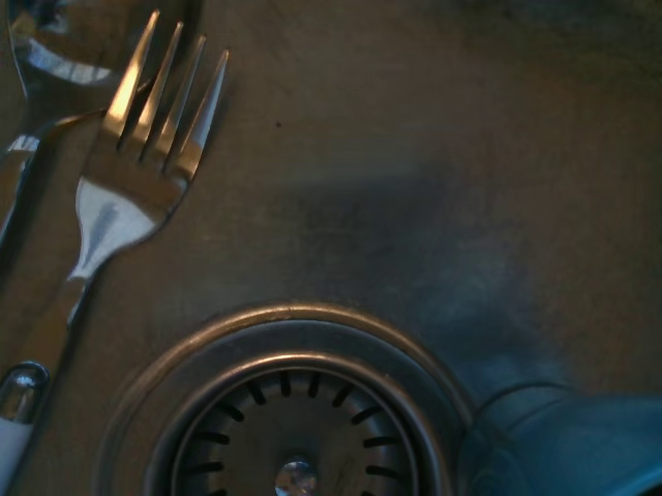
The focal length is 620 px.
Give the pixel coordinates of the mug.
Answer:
(563, 438)

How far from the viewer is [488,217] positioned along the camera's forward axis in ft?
0.621

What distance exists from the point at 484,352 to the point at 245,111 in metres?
0.103

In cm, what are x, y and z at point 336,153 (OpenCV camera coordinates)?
(-0.1, -2.9, 18.5)

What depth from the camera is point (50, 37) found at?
164 mm

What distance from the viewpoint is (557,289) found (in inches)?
7.56

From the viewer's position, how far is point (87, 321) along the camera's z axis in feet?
0.600

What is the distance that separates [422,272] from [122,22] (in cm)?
11.0

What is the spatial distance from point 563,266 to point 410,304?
0.160ft

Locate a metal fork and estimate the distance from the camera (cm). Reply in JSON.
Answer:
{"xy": [124, 195], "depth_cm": 17.8}

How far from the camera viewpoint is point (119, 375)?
0.185m

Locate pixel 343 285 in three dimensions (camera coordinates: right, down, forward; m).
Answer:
(0.001, 0.010, 0.188)

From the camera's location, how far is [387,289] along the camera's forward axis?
0.619 feet

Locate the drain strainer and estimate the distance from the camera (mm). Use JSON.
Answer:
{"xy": [296, 414], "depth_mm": 190}

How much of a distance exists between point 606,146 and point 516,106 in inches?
1.19

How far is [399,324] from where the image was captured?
0.189m

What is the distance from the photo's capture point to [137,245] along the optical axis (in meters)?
0.183
